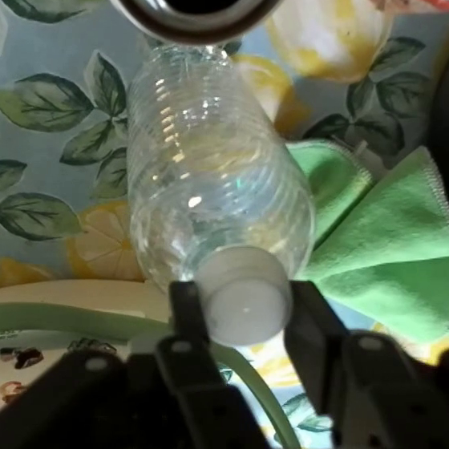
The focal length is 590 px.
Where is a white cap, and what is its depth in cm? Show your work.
Pixel: (248, 308)
Edge pixels: (232, 247), (258, 343)
Span in the image = √((258 - 232)² + (343 - 247)²) = 99 px
True span ≈ 2.8 cm
Distance = focal length · true span / span in the image = 590 · 2.8 / 99 = 16.7 cm
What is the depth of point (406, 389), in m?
0.103
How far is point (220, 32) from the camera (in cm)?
16.2
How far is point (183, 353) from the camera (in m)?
0.124
